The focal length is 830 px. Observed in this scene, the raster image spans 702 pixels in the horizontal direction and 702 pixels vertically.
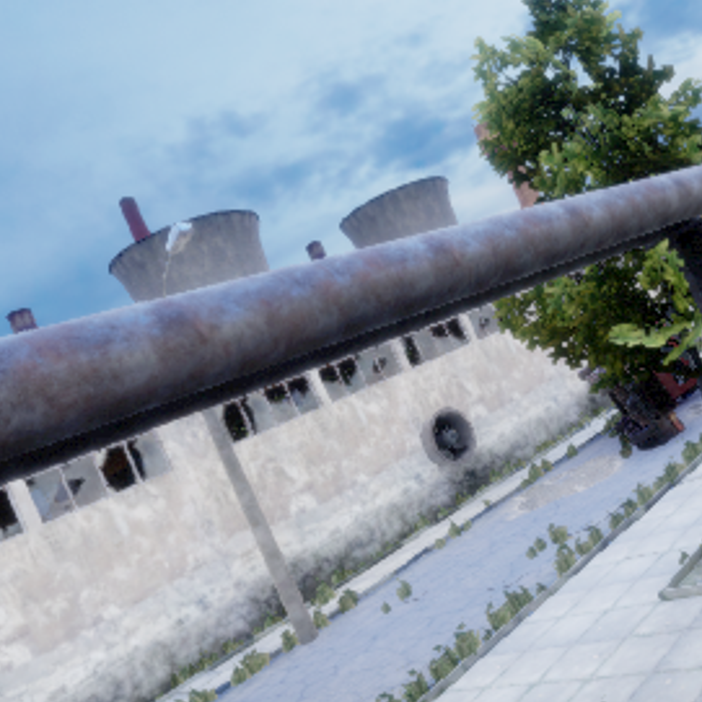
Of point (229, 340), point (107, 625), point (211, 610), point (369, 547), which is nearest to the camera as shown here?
point (229, 340)

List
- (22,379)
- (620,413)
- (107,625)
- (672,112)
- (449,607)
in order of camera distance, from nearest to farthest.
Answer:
(22,379), (672,112), (449,607), (107,625), (620,413)

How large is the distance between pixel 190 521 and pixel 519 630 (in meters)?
13.6

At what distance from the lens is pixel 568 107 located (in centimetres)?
1357

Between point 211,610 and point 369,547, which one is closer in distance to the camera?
point 211,610

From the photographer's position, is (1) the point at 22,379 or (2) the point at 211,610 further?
(2) the point at 211,610

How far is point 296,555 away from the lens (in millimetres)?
26773

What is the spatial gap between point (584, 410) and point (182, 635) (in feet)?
66.9

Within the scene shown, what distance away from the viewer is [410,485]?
30068mm

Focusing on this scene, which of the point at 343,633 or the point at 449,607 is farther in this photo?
the point at 343,633

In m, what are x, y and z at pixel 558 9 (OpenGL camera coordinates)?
(3.25, 5.32, -12.32)

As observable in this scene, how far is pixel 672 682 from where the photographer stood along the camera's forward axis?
9.32 meters

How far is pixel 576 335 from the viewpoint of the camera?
12.6m

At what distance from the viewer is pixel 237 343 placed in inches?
196

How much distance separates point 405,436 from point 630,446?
29.6 feet

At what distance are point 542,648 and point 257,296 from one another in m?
9.49

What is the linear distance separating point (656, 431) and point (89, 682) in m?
16.3

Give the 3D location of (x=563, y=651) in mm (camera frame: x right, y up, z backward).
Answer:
(3163, -4395, -11971)

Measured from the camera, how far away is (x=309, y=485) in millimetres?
27834

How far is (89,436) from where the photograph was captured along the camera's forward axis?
5.50 meters

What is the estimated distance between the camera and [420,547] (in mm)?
25930

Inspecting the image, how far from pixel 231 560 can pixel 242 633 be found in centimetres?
205

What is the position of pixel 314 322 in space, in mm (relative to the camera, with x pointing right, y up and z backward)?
(-190, 186, -5343)
